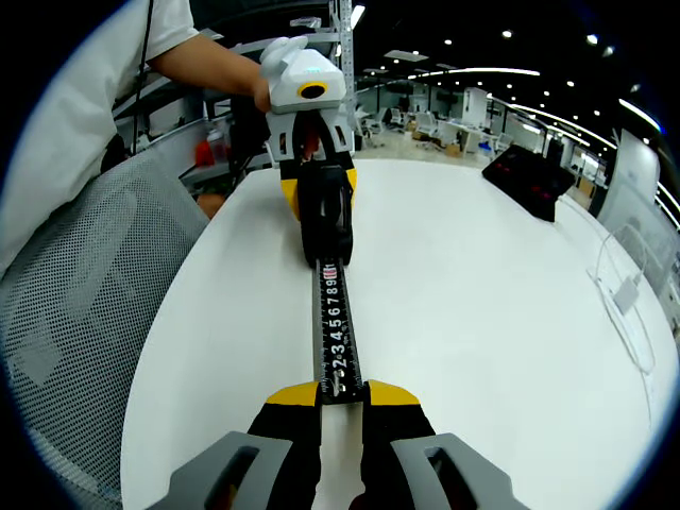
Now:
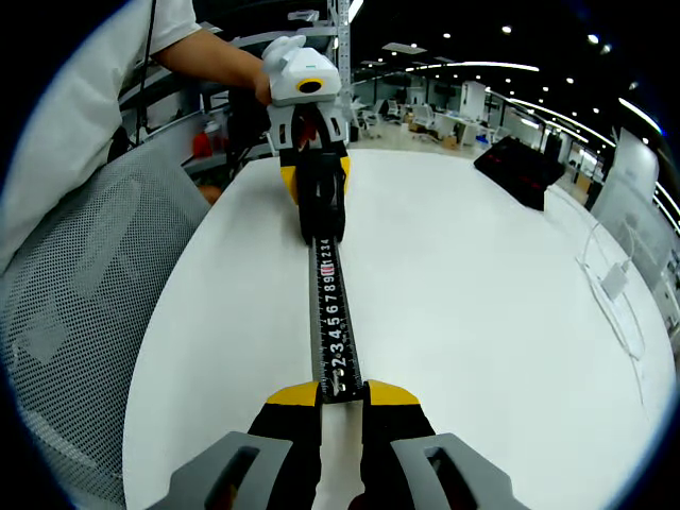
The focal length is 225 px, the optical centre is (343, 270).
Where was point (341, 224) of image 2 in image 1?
[348, 245]
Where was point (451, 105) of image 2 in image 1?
[453, 112]
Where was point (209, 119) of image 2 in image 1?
[212, 127]
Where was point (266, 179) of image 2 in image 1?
[267, 191]
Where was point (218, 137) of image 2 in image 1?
[220, 146]
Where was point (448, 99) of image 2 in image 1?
[451, 106]
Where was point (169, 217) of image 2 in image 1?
[166, 230]
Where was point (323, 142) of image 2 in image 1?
[327, 153]
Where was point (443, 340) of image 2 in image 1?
[458, 370]
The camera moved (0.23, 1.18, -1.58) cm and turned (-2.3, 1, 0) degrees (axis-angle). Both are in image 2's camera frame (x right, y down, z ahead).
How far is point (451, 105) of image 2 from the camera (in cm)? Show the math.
Match in image 1: (453, 112)
Lens distortion: too large to triangulate
Depth ≈ 392.4 cm
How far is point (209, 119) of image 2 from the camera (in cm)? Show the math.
Match in image 1: (212, 127)
Lens distortion: too large to triangulate
Depth ≈ 81.5 cm
